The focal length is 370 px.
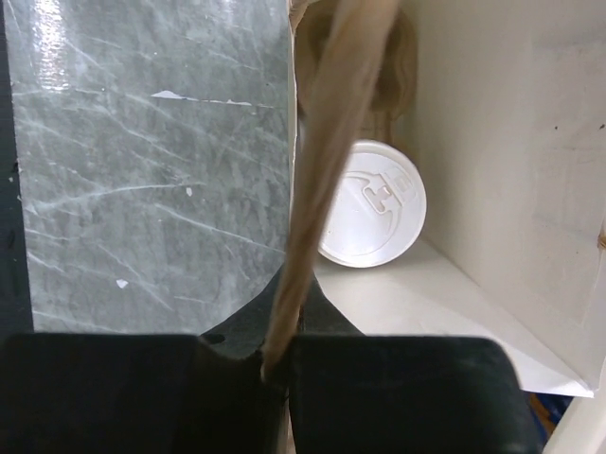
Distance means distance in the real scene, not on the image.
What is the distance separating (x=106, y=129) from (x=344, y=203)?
0.225m

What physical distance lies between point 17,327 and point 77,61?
0.236m

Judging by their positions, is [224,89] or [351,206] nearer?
[351,206]

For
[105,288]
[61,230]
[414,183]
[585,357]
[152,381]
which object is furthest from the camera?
[105,288]

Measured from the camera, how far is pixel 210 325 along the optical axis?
0.388m

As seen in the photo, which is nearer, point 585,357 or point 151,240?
point 585,357

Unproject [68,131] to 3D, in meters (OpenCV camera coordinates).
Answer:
(-0.202, -0.078, 0.308)

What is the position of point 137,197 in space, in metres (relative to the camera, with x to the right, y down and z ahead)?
(-0.157, -0.025, 0.337)

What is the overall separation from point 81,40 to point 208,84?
103 millimetres

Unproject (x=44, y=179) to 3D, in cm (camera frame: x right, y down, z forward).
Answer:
(-22.3, -3.8, 30.9)

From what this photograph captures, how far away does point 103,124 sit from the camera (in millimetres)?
316

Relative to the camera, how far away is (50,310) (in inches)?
13.03

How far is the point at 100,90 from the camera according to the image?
31.0 cm

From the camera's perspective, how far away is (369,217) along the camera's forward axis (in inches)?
9.08

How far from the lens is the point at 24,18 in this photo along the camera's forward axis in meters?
0.283

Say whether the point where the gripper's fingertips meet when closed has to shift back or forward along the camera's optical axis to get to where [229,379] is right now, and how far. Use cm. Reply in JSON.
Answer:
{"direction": "back", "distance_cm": 10.3}

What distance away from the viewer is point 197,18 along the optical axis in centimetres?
32.4

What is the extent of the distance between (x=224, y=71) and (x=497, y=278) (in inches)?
11.18

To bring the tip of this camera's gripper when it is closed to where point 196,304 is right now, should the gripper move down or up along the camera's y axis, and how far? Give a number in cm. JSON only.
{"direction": "down", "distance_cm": 6.2}

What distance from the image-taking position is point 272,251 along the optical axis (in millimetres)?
395

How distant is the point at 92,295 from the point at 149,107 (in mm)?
180

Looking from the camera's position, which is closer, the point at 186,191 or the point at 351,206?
the point at 351,206

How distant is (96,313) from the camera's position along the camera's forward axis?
13.58 inches

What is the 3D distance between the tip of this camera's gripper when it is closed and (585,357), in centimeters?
12.8

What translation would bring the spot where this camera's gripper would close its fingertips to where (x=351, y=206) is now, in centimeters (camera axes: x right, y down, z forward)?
(3.1, -3.0, 8.0)

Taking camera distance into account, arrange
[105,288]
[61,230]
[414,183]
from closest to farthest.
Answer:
[414,183] → [61,230] → [105,288]

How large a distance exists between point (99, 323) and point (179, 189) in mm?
148
